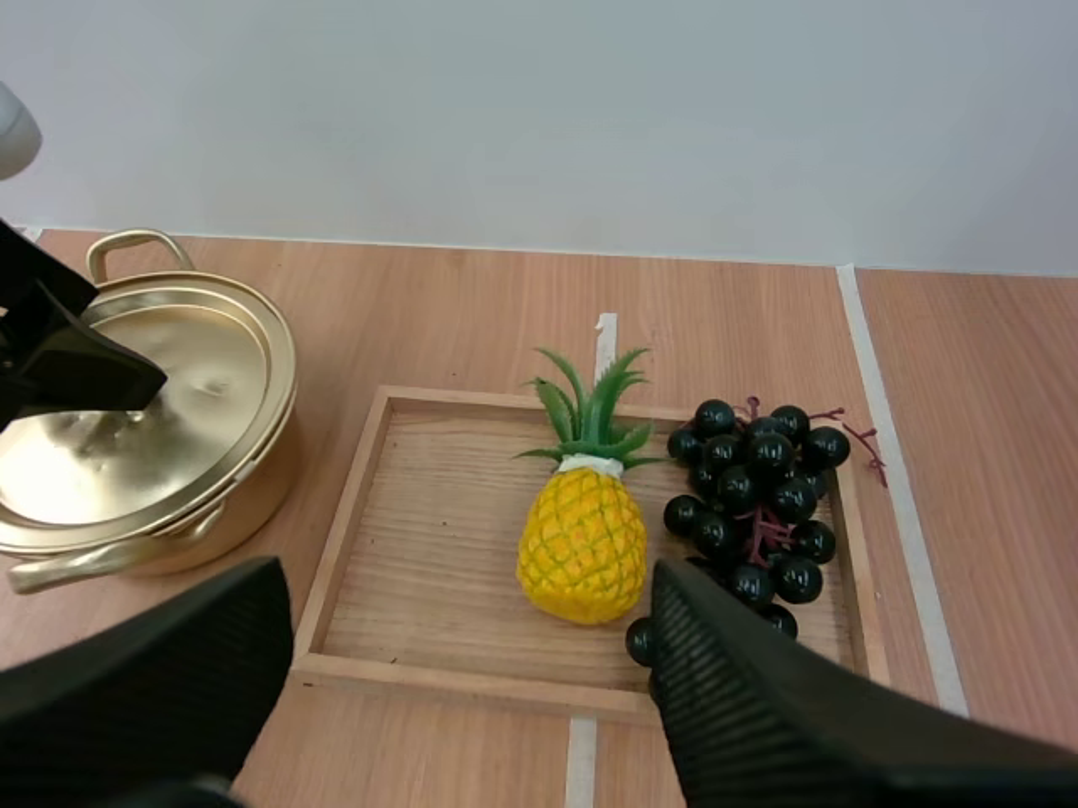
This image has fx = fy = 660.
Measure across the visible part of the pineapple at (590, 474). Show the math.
Real span ≈ 11.1 cm
Edge pixels: (584, 623), (595, 385)
Span in the image = √((595 - 584)² + (623 - 385)²) = 238 px
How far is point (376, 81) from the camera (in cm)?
38.0
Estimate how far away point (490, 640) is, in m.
0.305
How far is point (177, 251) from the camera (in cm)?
36.7
